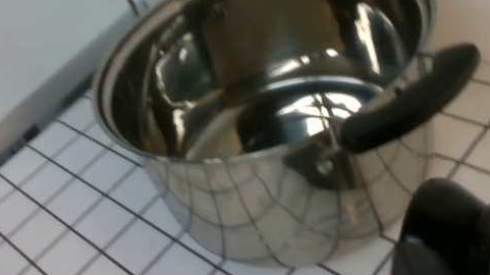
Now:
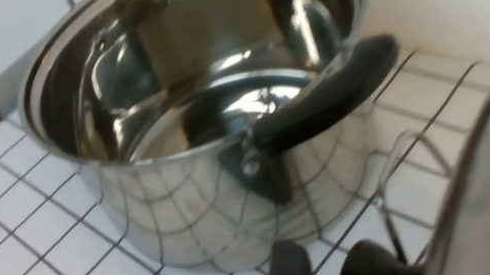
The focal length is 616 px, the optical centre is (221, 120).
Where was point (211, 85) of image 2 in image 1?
[268, 87]
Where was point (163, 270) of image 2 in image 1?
[225, 264]
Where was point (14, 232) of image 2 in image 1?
[74, 227]
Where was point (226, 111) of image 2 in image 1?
[283, 113]
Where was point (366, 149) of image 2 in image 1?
[426, 152]
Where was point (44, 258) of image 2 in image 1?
[105, 251]
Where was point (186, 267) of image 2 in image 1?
[248, 262]
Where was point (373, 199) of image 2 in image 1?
hidden
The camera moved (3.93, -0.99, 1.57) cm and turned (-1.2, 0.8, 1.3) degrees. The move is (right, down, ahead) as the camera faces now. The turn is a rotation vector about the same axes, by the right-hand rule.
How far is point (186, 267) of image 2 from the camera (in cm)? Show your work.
Match in image 1: (248, 262)
Lens distortion: small
Corrected for the turn = (248, 262) rotated by (1.2, -0.8, -1.3) degrees = (242, 248)
Disparity in x = 242 − 186 = 56 px
Pixels from centre = 242 − 221 = 21 px
Depth = (focal length × move right − pixels from centre × move ahead) / disparity = (616 × 3.93 − 21 × 1.57) / 56 = (2420.88 − 32.97) / 56 = 2387.91 / 56 = 42.6 cm
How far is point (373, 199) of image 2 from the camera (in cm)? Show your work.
Match in image 1: hidden, so can't triangulate
Depth by eye ≈ 43.1 cm
